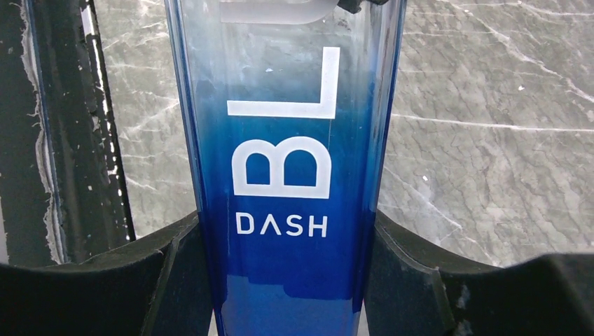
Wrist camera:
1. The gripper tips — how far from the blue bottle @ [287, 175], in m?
0.058 m
